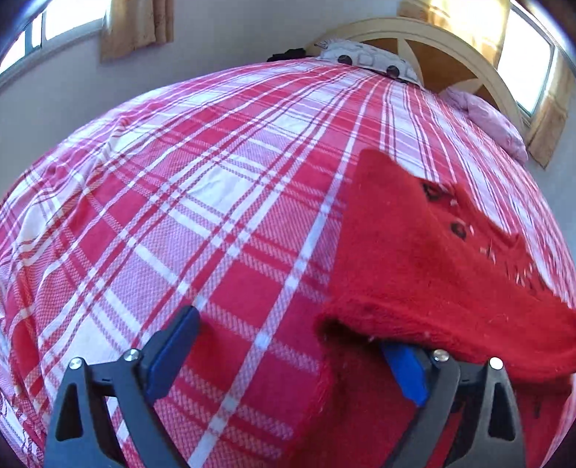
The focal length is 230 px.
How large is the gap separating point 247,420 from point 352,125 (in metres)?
0.366

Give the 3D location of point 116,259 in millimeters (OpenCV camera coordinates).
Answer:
(-123, 17, 126)

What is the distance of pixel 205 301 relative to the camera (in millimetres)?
121

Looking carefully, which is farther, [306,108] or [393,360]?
[306,108]

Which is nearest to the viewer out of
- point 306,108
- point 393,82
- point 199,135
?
point 199,135

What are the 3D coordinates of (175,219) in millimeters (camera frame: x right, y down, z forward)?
(-84, -12, 154)

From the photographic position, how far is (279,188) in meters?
0.190

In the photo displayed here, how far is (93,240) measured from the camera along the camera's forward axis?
13.0 centimetres

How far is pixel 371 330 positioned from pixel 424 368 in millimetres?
35

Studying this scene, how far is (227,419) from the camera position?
8.1 cm

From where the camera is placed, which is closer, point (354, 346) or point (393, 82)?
point (354, 346)

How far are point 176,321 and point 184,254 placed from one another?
2.26 inches

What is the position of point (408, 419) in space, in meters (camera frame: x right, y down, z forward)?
(0.067, 0.100, 0.078)

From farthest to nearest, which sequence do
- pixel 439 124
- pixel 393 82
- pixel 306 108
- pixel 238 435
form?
pixel 393 82
pixel 439 124
pixel 306 108
pixel 238 435

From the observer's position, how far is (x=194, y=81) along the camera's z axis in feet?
1.325

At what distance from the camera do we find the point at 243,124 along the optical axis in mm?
261

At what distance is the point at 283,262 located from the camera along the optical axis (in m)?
0.145

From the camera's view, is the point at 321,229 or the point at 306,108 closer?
the point at 321,229

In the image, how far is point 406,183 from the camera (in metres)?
0.170

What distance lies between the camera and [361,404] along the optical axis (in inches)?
3.43

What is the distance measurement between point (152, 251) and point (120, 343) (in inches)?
2.62

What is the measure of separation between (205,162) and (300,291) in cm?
15.4

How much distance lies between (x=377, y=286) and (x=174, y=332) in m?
0.102
